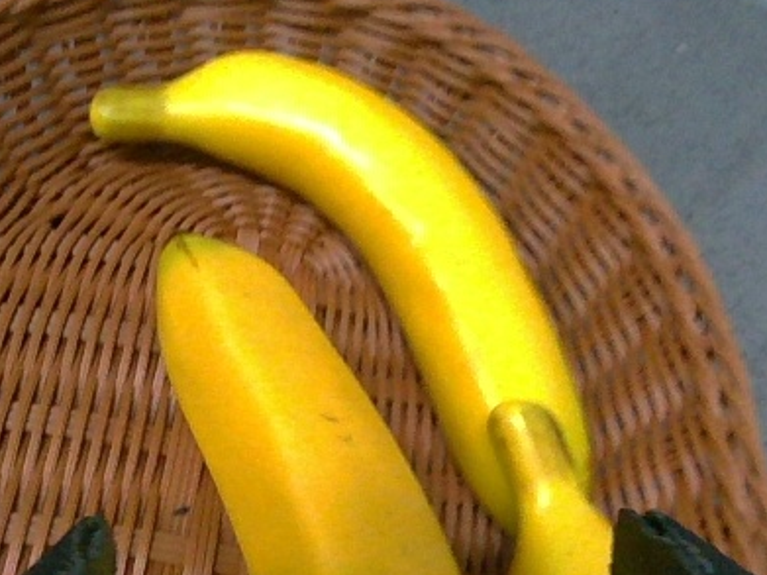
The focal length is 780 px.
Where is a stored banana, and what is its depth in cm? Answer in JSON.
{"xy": [281, 116], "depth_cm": 24.5}
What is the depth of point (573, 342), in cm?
24.1
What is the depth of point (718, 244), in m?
0.321
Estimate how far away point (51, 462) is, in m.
0.207
